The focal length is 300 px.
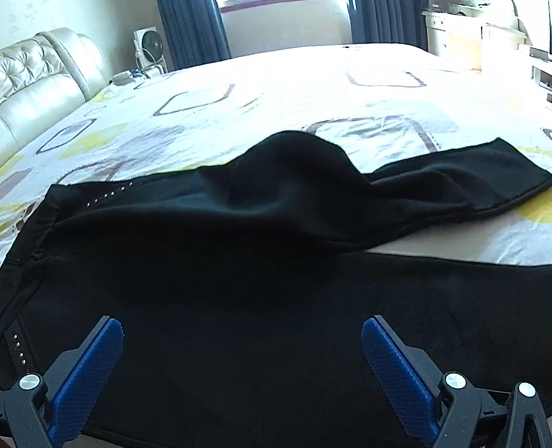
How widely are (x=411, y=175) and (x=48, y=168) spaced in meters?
0.80

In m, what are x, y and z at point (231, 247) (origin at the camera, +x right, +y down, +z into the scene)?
(-0.041, 0.022, 0.272)

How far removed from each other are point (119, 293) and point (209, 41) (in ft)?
9.23

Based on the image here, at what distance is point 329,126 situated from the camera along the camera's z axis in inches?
18.43

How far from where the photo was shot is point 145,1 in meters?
2.02

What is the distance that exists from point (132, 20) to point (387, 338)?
3.02m

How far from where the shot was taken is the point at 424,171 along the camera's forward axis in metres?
0.30

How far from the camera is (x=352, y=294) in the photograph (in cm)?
22.6

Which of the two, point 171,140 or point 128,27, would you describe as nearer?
point 171,140

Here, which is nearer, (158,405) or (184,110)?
(158,405)

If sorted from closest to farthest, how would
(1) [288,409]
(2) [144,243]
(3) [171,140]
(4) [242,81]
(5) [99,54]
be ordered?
(1) [288,409] < (2) [144,243] < (3) [171,140] < (4) [242,81] < (5) [99,54]

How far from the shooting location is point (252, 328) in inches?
8.42

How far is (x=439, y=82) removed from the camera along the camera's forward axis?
2.159ft

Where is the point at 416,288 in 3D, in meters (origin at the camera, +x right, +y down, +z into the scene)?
(0.116, 0.051, 0.220)

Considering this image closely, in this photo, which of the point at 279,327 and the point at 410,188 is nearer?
the point at 279,327

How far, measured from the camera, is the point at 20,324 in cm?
22.5

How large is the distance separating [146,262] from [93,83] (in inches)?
64.82

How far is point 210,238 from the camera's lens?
0.28 meters

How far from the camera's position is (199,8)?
2149 millimetres

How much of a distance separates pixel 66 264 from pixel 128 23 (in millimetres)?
2722

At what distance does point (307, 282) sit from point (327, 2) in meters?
3.00

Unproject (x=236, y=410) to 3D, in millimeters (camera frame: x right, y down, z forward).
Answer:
(-23, 121, 165)

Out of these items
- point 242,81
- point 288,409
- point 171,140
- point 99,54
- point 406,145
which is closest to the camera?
point 288,409
